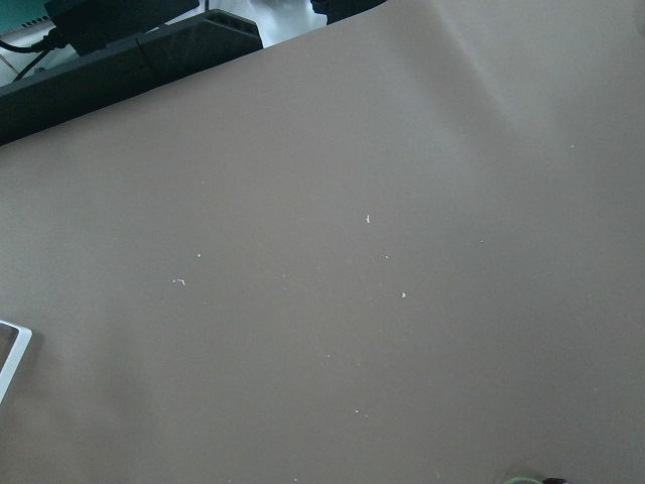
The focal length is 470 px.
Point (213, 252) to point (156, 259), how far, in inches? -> ~1.9 in
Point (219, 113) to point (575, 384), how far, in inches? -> ~14.7 in
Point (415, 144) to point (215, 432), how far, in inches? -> ~11.4 in
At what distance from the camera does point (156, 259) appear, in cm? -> The camera is 39.5 cm from point (156, 259).
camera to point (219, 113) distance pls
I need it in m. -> It's about 0.436 m away.
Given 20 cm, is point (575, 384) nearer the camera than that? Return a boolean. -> false
